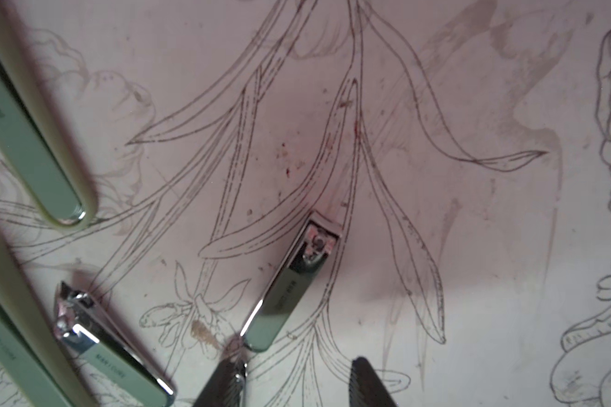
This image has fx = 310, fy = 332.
Wrist-cam up/down from the gripper axis toward the small chrome clipper seen at (x=310, y=250):
Up
distance camera to the small chrome clipper seen at (x=310, y=250):
4 in
